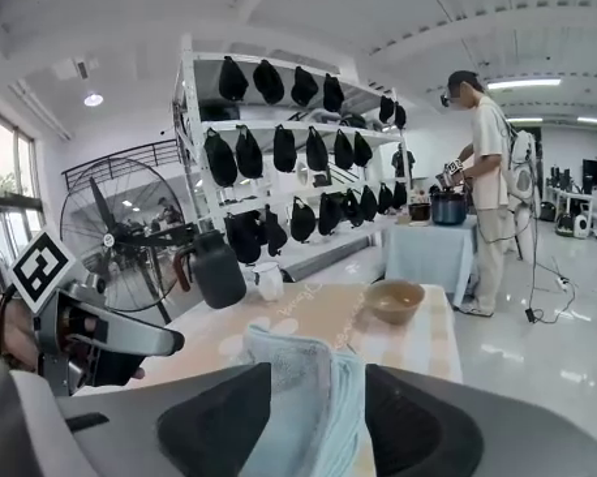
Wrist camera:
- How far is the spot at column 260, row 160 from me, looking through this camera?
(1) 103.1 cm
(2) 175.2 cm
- (1) 103.1 cm
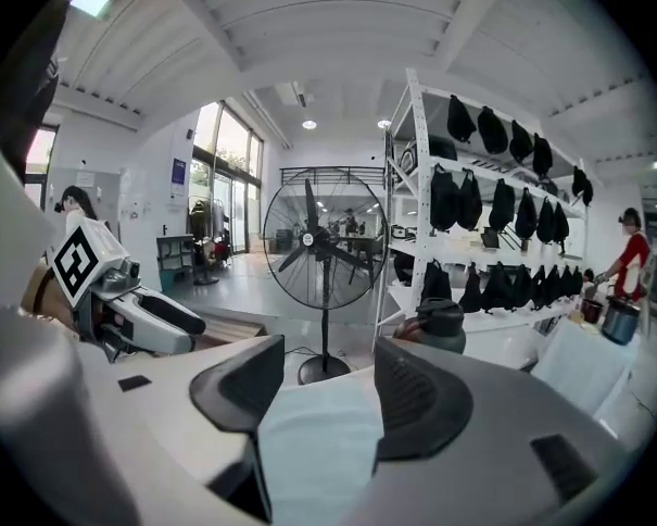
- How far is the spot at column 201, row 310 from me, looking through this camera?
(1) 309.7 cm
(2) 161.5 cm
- (2) 161.5 cm
